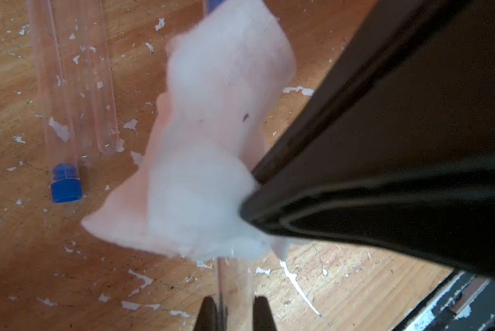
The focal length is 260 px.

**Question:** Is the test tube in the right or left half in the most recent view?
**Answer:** Left.

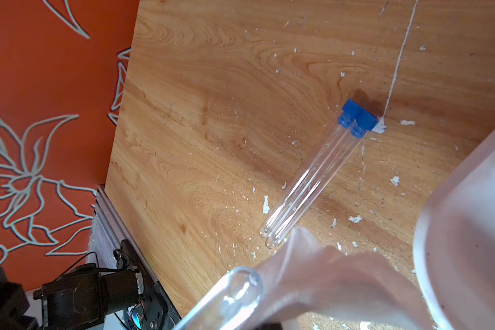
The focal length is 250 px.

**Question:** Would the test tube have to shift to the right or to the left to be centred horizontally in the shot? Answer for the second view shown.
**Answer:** Left.

